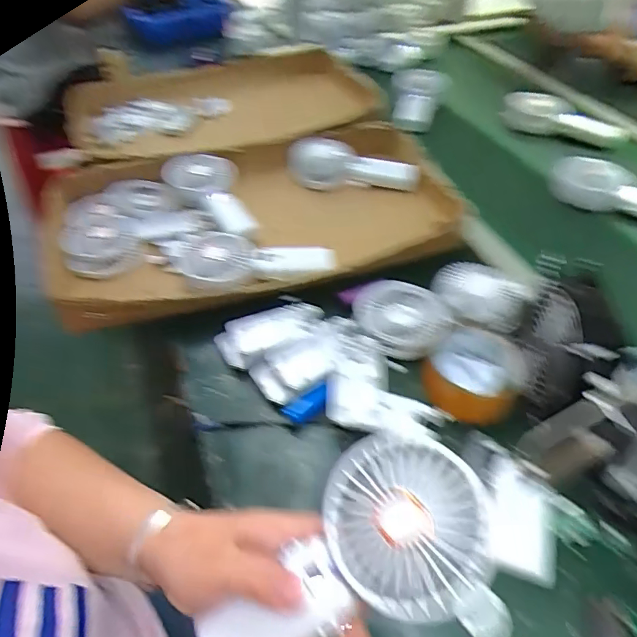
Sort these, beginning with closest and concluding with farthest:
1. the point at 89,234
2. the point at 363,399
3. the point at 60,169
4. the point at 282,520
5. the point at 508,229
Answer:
the point at 282,520 → the point at 363,399 → the point at 89,234 → the point at 508,229 → the point at 60,169

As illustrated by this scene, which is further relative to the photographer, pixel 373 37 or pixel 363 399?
pixel 373 37

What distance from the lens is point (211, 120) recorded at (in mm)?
872

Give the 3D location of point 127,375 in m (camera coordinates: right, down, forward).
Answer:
(-0.608, 0.182, 1.506)

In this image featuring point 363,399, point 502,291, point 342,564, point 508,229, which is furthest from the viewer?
point 508,229

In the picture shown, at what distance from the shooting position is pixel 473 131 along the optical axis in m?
0.870

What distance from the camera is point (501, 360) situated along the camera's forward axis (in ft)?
1.587

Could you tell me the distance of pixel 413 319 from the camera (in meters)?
0.518

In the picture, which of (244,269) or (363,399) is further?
(244,269)

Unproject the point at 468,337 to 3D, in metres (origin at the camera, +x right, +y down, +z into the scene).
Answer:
(0.156, 0.020, 0.492)

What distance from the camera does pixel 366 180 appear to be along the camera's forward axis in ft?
2.351

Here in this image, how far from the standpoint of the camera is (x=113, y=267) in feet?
1.942

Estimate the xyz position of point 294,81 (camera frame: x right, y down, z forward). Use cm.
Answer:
(-4.7, -46.2, 92.3)

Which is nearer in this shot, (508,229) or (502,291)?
(502,291)

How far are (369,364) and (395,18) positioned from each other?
103.3 cm

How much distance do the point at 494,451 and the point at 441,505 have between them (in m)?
0.217

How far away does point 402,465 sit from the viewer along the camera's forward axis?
26.5 cm

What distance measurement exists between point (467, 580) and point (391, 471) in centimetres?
6.2

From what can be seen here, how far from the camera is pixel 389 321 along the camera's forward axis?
51.6 cm

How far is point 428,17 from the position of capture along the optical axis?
1.138 metres

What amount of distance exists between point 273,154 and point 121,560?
59.5cm

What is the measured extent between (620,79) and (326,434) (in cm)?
113.2

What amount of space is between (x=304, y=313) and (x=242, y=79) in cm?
64.3
